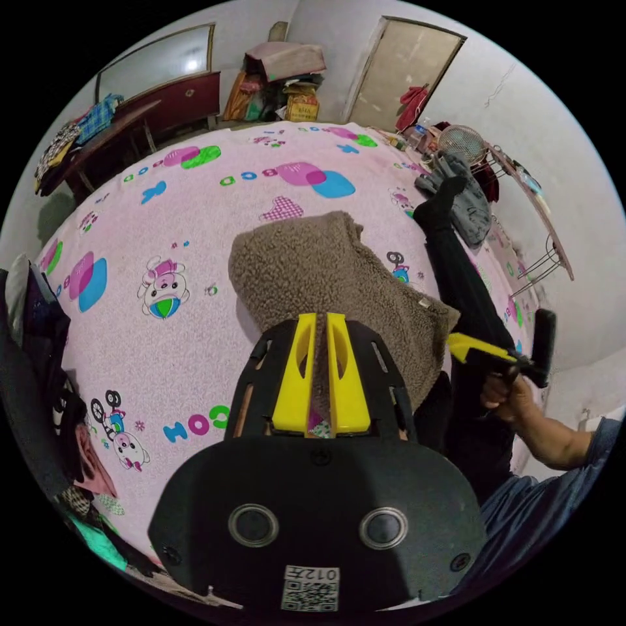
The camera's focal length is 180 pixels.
<question>which one closer to camera, point column 457, row 223 or point column 259, row 195?</question>
<answer>point column 259, row 195</answer>
<question>which one closer to camera, point column 413, row 193 or point column 199, row 249?</question>
<answer>point column 199, row 249</answer>
<question>which one closer to camera, point column 154, row 300 or point column 475, row 308?</question>
<answer>point column 154, row 300</answer>
<question>For this image, determine the depth of point column 189, row 223.</question>
<answer>30.3 cm</answer>
<question>how far between point column 189, row 223 and point column 475, row 308</question>
<answer>64.4 cm</answer>
